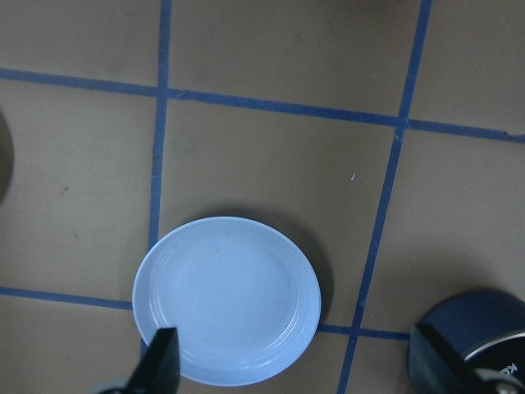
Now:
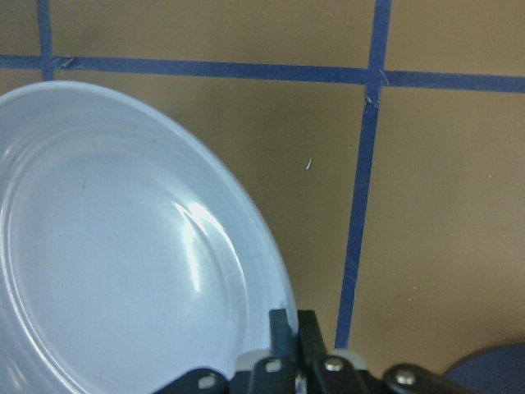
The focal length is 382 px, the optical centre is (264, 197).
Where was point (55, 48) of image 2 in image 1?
[170, 82]
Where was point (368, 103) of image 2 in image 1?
[396, 139]
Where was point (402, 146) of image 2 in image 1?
[414, 167]
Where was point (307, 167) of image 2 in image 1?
[352, 178]
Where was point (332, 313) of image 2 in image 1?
[359, 276]
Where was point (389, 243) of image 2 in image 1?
[400, 229]
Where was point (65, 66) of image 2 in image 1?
[178, 97]
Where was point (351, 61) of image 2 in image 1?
[387, 111]
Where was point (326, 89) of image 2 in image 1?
[369, 128]
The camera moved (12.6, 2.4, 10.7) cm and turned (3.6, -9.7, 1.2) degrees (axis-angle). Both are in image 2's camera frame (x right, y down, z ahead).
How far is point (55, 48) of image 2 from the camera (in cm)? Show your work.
Match in image 1: (170, 82)
Lens distortion: small
Corrected for the turn = (170, 82) rotated by (-3.6, 9.7, -1.2) degrees = (235, 112)
Shift in x = 235 - 55 = 180 px
Pixels from centre = 235 - 264 = -29 px
Depth = (focal length · move right - pixels from centre · move ahead) / shift = (382 · 12.6 - (-29) · 10.7) / 180 = (4813.2 - (-310.3)) / 180 = 5123.5 / 180 = 28.5 cm
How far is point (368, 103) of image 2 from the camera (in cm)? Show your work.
Match in image 1: (396, 139)
Lens distortion: small
Corrected for the turn = (396, 139) rotated by (-3.6, 9.7, -1.2) degrees = (471, 156)
Shift in x = 471 - 368 = 103 px
Pixels from centre = 471 - 264 = 207 px
Depth = (focal length · move right - pixels from centre · move ahead) / shift = (382 · 12.6 - 207 · 10.7) / 103 = (4813.2 - 2214.9) / 103 = 2598.3 / 103 = 25.2 cm
